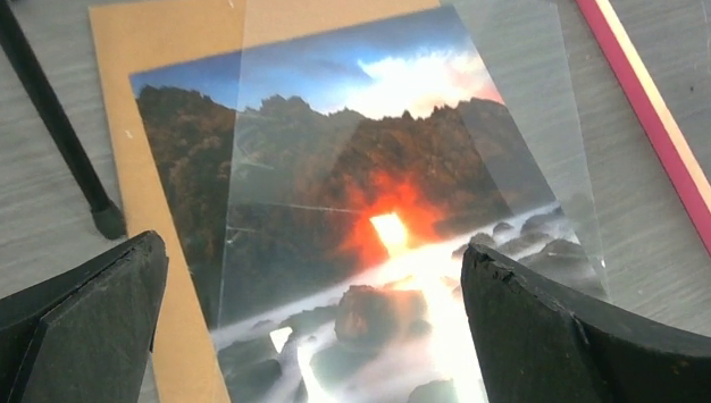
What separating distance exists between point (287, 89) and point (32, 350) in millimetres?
338

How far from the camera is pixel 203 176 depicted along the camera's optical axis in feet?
1.163

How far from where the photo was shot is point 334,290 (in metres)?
0.352

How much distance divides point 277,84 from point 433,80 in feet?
0.449

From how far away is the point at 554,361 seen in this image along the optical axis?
0.094m

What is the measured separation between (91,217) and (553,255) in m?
0.351

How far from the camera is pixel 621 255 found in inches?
16.82

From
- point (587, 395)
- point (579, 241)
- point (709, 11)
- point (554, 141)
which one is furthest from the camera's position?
point (709, 11)

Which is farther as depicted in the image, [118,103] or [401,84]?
[401,84]

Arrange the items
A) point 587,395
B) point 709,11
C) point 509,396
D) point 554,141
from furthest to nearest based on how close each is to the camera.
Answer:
point 709,11 → point 554,141 → point 509,396 → point 587,395

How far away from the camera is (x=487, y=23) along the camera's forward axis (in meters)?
0.472

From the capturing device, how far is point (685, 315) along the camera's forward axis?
42.3 cm

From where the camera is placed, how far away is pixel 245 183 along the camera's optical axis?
0.361 meters

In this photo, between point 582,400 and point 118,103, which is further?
point 118,103

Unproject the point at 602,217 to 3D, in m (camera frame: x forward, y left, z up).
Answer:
(0.435, -0.212, -0.013)

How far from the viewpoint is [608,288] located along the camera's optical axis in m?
0.410

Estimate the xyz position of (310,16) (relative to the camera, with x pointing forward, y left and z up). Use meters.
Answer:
(0.422, 0.040, 0.161)

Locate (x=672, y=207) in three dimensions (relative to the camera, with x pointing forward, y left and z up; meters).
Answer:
(0.458, -0.285, -0.005)

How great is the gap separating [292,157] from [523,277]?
11.11 inches

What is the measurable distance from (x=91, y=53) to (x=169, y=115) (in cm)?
8.0

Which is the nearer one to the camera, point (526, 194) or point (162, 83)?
point (162, 83)

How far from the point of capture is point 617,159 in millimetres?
459
